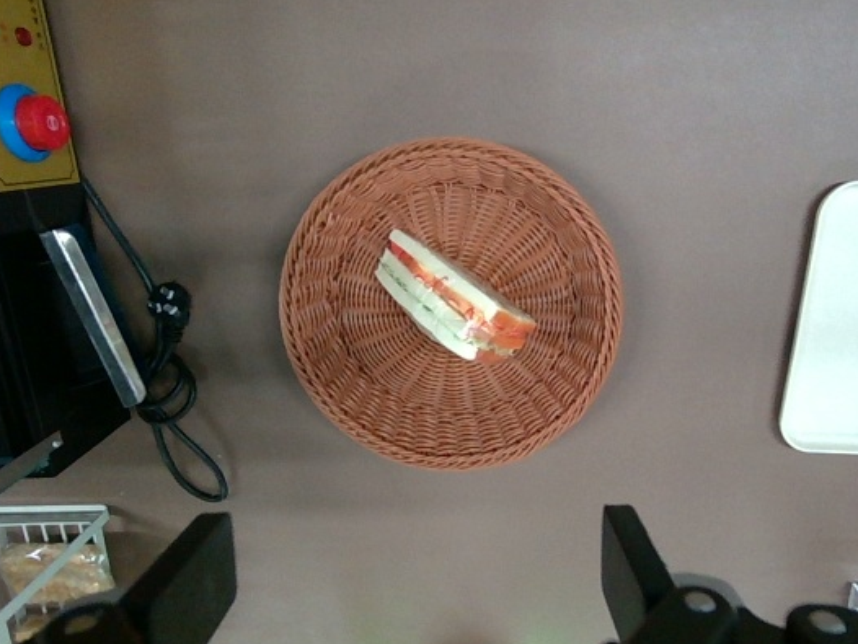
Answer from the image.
Input: With a close-up lens at one fixed working distance, which of the round reddish-brown basket seen at (341, 382) or the sandwich would take more scanning to image completely?
Output: the round reddish-brown basket
Input: Scrolling through this picture from its lower end, which of the sandwich or the red button seen at (23, 105) do you come across first?
Output: the sandwich
Input: If the sandwich and the red button seen at (23, 105) swapped places, which one would move leftward in the picture, the sandwich or the red button seen at (23, 105)?
Output: the sandwich
Input: If the frame were rotated by one half-turn, where would the red button seen at (23, 105) sit relative to the sandwich, left or right?
Output: right
Input: If someone assumed the sandwich was exactly as large as the round reddish-brown basket seen at (341, 382), would they overestimate or underestimate the size of the sandwich?
Output: overestimate
